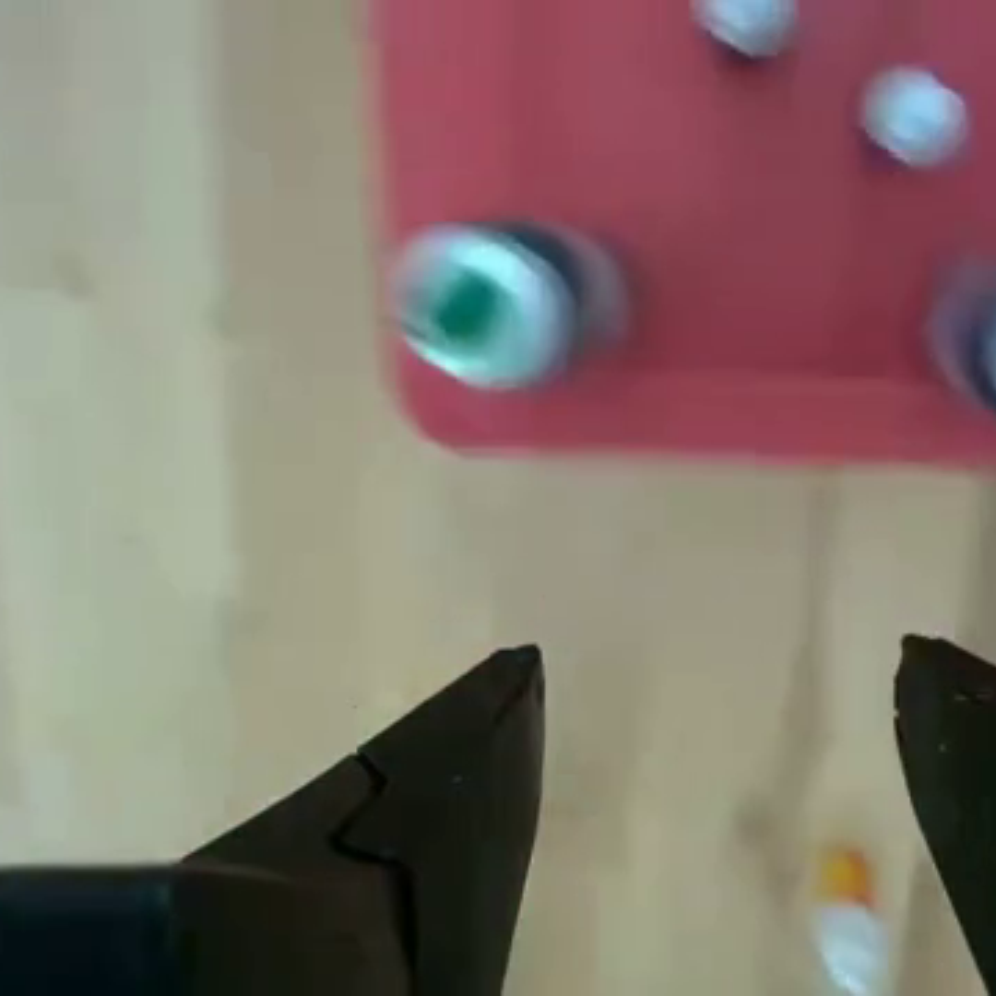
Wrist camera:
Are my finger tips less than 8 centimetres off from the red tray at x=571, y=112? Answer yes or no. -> No
